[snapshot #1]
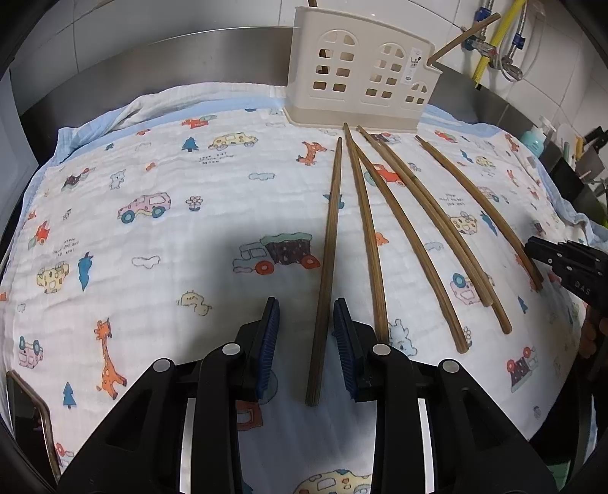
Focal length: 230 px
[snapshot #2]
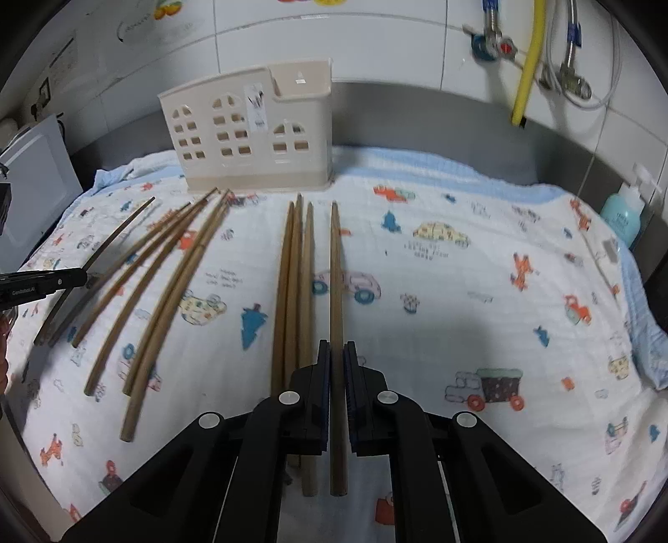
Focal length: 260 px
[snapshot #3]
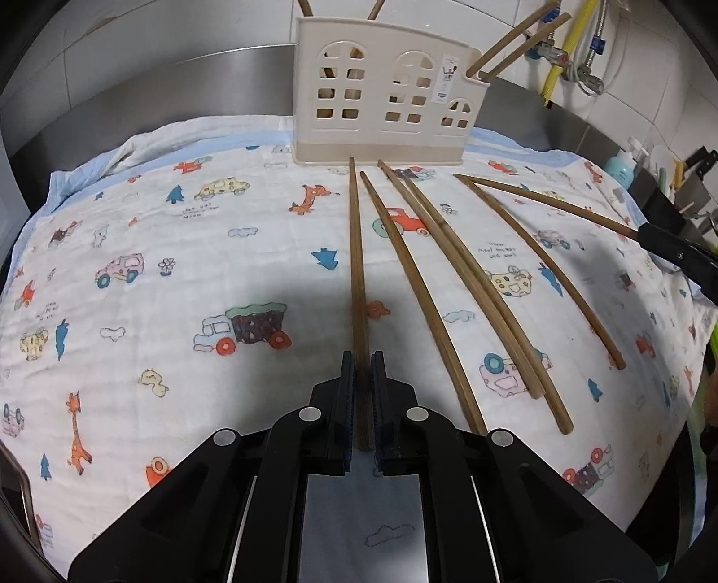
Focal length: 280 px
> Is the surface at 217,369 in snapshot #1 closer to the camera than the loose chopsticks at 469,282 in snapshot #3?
Yes
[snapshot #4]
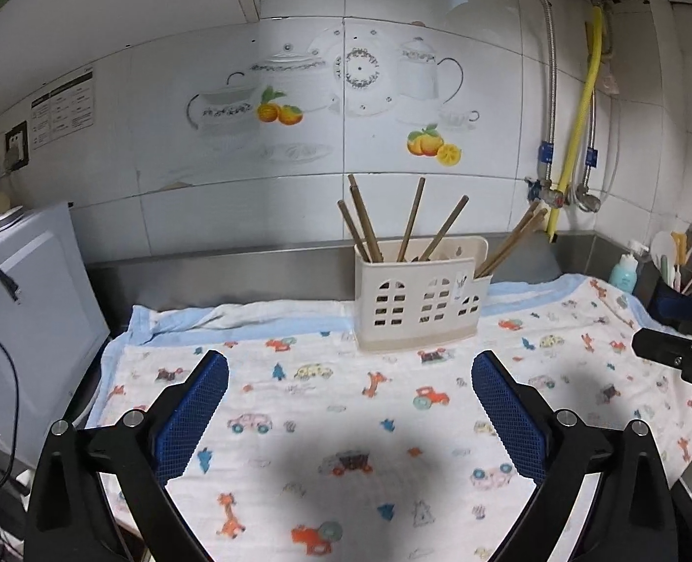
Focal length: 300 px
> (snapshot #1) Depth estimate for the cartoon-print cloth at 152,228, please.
~0.145 m
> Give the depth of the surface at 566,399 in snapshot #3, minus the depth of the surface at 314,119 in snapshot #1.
-0.115 m
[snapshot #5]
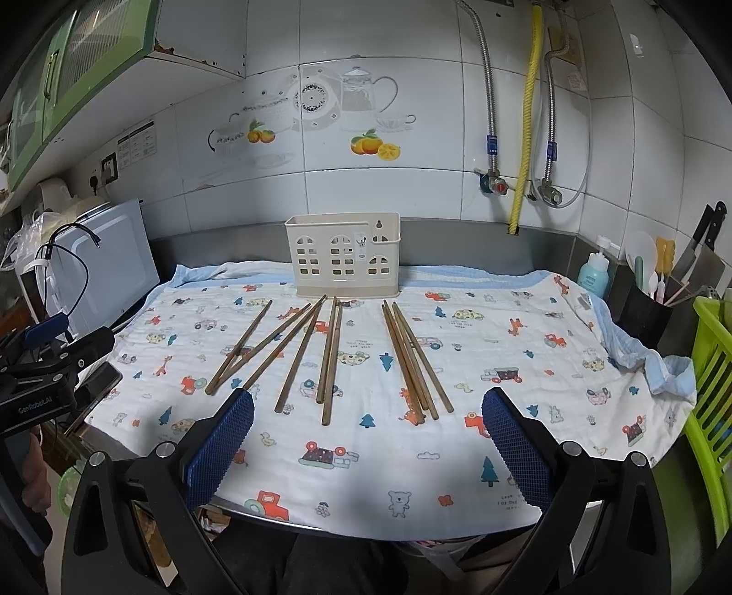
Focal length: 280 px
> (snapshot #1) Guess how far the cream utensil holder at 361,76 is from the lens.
~0.202 m
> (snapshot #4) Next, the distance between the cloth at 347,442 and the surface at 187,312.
~0.329 m
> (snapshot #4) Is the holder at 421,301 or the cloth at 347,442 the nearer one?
The cloth
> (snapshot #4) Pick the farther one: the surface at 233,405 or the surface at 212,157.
The surface at 212,157
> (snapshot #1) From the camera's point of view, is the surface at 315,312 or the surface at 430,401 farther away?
The surface at 315,312
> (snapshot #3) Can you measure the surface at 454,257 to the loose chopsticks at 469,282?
~0.022 m
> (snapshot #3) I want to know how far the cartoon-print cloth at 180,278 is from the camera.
~0.147 m
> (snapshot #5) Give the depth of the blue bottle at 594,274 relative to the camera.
~0.414 m
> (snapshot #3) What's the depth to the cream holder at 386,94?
~0.197 m
